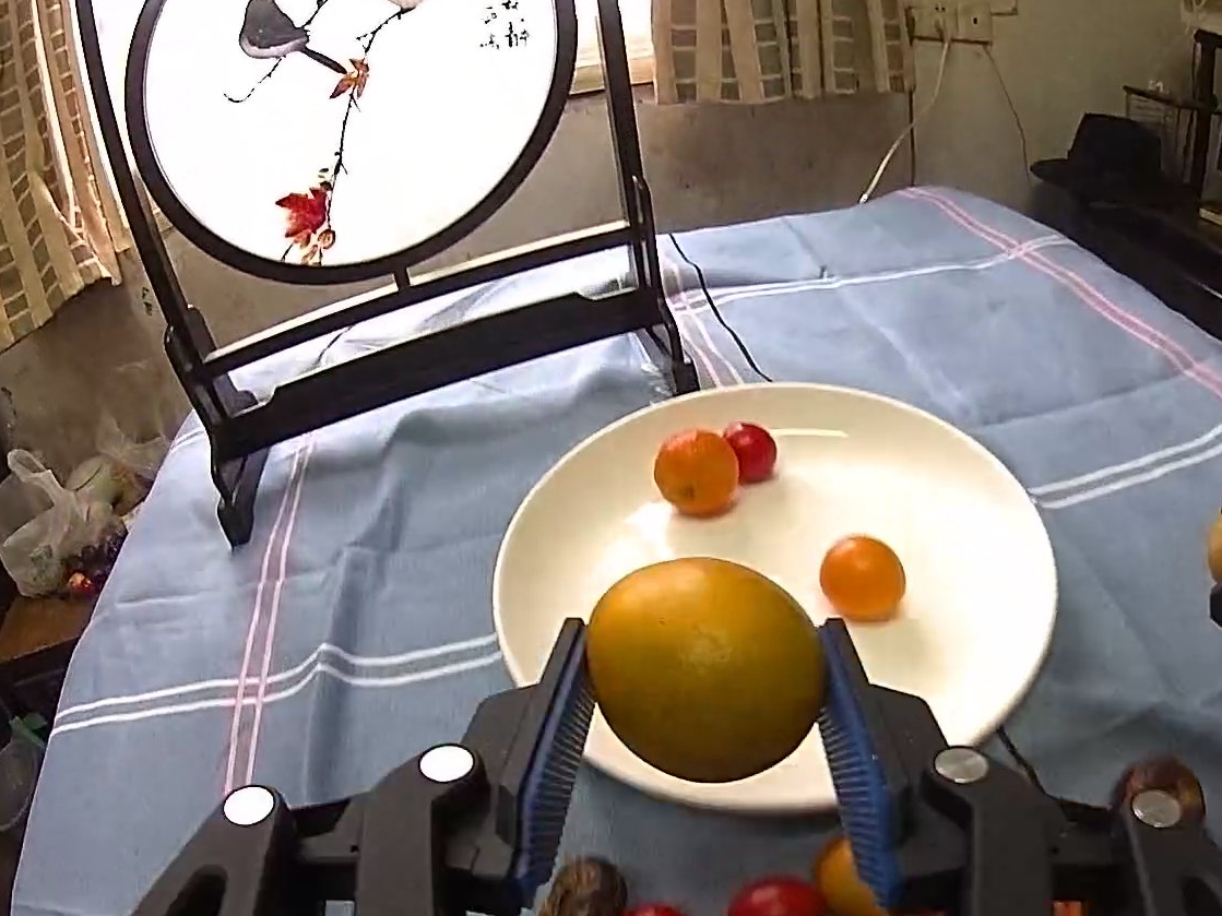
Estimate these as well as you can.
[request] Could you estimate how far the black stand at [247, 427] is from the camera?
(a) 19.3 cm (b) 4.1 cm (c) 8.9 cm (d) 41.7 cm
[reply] d
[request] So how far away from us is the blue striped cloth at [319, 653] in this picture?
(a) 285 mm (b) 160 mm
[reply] a
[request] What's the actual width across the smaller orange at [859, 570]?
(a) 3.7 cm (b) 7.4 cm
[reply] a
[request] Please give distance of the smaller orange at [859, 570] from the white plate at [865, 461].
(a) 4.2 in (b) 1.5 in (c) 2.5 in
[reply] a
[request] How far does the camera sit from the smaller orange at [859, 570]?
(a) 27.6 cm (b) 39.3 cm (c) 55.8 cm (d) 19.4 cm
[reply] a
